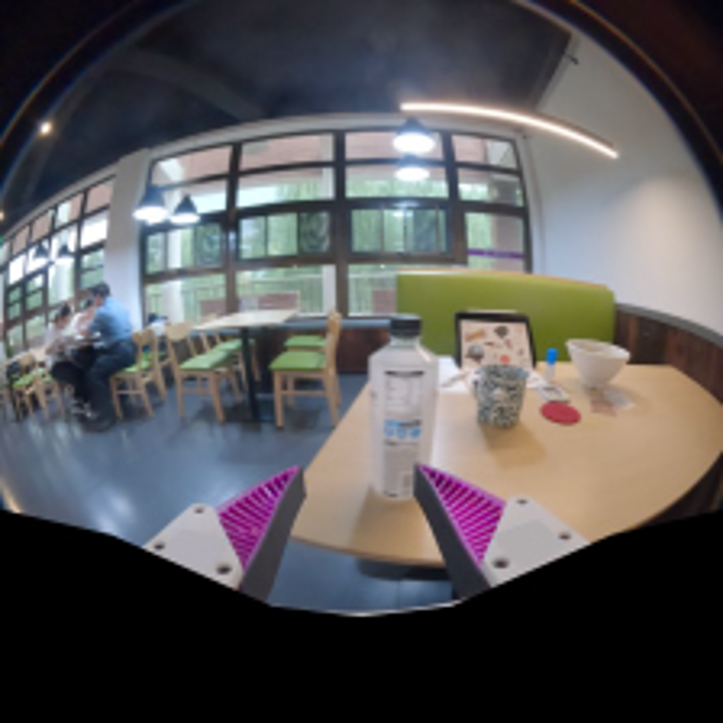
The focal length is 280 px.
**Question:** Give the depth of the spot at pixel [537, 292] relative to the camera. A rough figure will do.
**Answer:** 1100mm

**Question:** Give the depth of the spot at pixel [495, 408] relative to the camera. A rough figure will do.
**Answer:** 413mm

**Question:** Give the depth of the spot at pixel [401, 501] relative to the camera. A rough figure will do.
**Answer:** 300mm

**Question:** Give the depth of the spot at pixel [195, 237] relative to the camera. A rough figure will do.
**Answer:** 2598mm

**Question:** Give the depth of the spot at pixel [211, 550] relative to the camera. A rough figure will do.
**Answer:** 61mm

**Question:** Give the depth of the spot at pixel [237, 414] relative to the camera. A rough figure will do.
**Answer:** 2052mm

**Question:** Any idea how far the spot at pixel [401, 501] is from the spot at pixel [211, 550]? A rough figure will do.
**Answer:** 278mm

